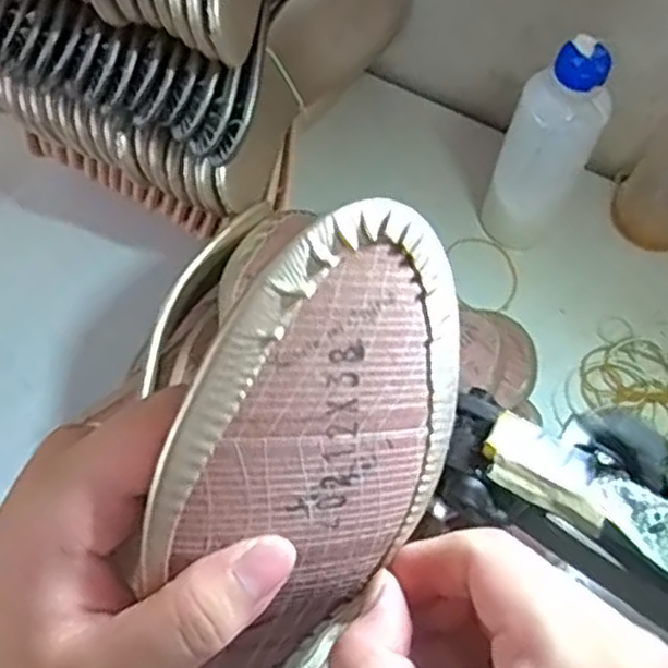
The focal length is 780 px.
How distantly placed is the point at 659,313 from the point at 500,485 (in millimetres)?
296

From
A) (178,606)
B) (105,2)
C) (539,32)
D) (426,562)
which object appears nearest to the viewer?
(178,606)

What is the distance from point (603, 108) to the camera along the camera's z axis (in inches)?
18.90

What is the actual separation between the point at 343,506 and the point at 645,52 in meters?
0.443

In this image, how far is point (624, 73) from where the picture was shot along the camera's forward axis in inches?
21.37

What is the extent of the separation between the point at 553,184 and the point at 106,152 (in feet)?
0.971

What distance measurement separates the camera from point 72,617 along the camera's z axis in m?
0.206

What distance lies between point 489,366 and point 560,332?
108 mm

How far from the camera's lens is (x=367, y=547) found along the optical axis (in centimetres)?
22.6

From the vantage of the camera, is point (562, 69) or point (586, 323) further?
point (586, 323)

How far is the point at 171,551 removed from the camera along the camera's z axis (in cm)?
20.4

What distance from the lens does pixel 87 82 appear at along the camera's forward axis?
0.440 m

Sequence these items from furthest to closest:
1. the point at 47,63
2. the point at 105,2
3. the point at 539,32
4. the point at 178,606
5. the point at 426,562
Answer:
1. the point at 539,32
2. the point at 47,63
3. the point at 105,2
4. the point at 426,562
5. the point at 178,606

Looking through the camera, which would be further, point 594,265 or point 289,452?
point 594,265

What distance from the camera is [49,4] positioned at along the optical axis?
43.2 centimetres

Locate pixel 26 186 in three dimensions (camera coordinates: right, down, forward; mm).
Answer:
(-238, -114, 613)

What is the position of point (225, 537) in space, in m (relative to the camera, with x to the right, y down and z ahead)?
(-0.028, 0.053, 0.206)

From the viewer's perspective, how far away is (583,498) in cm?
32.8

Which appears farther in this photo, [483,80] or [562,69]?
[483,80]

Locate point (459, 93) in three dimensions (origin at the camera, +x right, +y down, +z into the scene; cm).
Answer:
(10.1, -19.3, 62.6)

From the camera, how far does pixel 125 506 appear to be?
20.4 cm

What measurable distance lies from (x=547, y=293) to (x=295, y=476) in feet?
1.376

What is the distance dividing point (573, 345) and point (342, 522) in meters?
0.385
